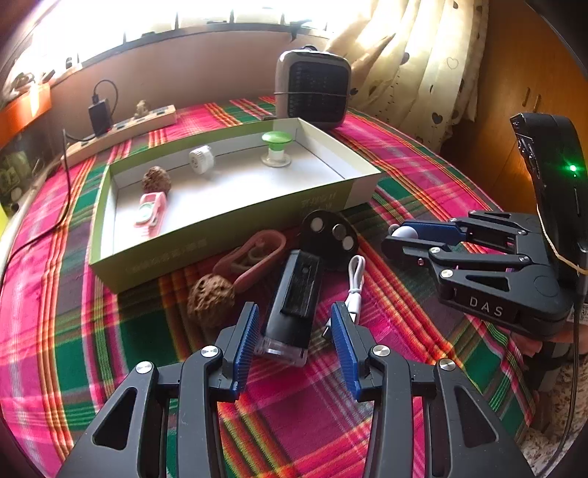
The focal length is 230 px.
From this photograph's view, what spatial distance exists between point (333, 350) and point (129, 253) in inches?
5.23

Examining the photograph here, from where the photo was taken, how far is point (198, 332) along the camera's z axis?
4.68 inches

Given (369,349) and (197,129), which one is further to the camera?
(197,129)

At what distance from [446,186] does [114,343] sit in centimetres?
41.1

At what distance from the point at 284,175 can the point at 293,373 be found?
0.184 metres

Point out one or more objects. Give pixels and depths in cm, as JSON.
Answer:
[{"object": "shallow green-sided cardboard tray", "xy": [228, 224], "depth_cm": 13.8}]

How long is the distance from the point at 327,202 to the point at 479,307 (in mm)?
134

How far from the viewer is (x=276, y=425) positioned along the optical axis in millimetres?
91

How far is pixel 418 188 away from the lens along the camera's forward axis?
25.2cm

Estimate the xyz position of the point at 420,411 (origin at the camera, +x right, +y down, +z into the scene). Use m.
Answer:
(0.078, 0.100, 0.097)

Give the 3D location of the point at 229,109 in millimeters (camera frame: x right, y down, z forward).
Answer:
(-133, -289, 390)

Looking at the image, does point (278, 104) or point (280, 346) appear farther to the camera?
point (278, 104)

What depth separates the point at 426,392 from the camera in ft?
0.196

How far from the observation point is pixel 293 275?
12.7 centimetres

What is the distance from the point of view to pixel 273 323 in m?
0.109

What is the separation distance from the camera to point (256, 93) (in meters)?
0.504

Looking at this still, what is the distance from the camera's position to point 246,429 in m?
0.088

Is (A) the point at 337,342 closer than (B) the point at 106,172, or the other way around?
(A) the point at 337,342
